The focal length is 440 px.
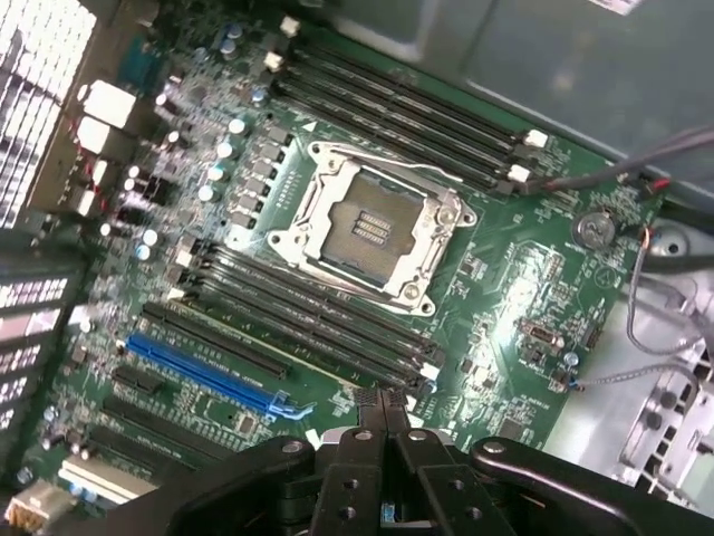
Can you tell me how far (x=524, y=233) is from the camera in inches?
9.83

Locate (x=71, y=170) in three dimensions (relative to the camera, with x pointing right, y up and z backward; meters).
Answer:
(-0.155, 0.056, -0.238)

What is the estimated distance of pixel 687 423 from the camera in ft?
0.595

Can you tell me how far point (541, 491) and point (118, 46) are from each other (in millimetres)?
274

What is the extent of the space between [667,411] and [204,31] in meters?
0.356

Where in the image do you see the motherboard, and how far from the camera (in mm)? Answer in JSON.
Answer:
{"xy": [526, 302], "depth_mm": 251}

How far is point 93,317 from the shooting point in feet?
0.854

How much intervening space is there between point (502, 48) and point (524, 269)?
0.383ft

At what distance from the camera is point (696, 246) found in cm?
26.5

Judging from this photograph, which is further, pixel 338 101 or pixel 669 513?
pixel 338 101

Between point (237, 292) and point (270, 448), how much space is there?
0.162m

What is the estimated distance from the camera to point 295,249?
0.827 feet

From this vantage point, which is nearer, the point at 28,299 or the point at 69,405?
the point at 28,299

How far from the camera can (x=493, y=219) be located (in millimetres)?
250

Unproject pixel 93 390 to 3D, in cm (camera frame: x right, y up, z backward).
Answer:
(-15.8, -7.0, -26.2)

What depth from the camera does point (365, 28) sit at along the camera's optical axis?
9.49 inches

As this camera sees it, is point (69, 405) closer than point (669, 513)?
No

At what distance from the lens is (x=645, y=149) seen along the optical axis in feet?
0.737
